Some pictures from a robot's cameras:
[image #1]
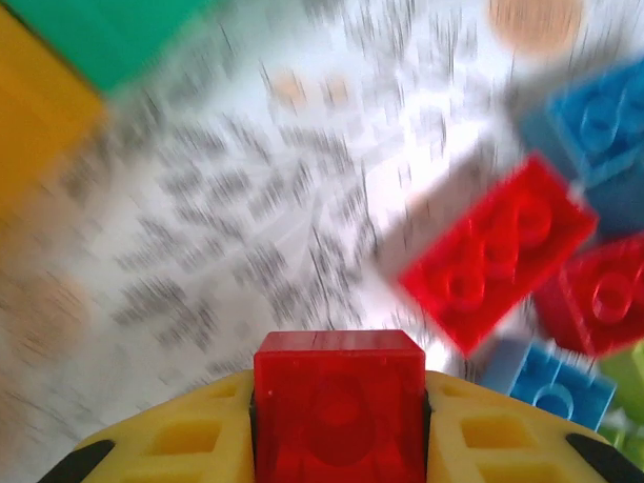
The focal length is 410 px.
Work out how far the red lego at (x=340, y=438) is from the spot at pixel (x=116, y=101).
It's about 142 mm.
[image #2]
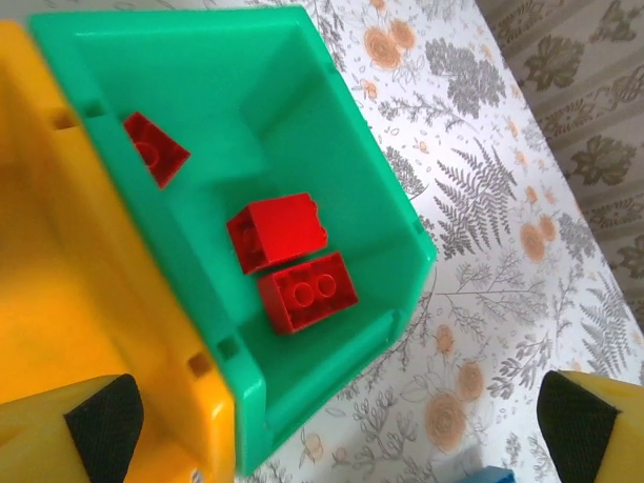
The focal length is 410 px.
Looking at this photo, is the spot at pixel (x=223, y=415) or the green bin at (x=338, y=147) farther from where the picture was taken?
The green bin at (x=338, y=147) is the farther one.
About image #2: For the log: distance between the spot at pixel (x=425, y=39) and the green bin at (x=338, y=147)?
Looks like 262 mm.
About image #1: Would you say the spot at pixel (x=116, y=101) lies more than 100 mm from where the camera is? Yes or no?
yes
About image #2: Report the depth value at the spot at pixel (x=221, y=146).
I'd estimate 241 mm.
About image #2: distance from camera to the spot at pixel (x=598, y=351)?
420 mm or so.
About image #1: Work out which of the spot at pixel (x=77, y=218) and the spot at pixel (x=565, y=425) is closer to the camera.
The spot at pixel (x=565, y=425), it seems.
